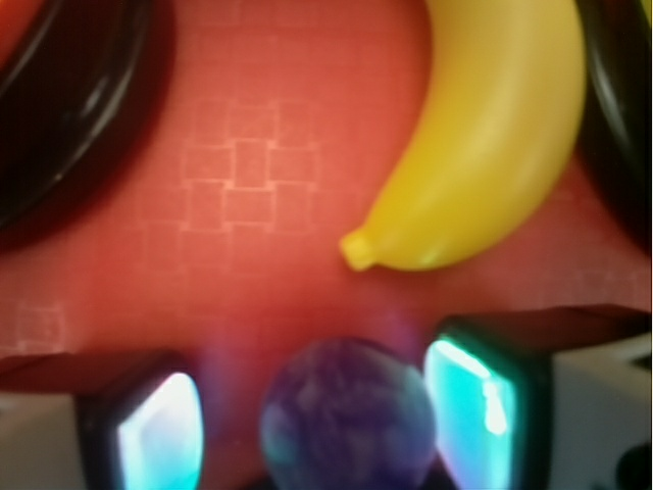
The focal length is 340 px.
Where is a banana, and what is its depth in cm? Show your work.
Pixel: (488, 150)
Edge pixels: (419, 119), (561, 170)
Span in pixels = sqrt((561 - 419)^2 + (170 - 119)^2) = 151 px
Physical span: about 2.3 cm
Distance from the camera = focal length * physical span / span in pixels = 340 * 2.3 / 151 = 5.2 cm
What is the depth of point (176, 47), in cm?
6.7
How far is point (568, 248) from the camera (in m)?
0.069
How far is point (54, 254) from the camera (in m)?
0.064
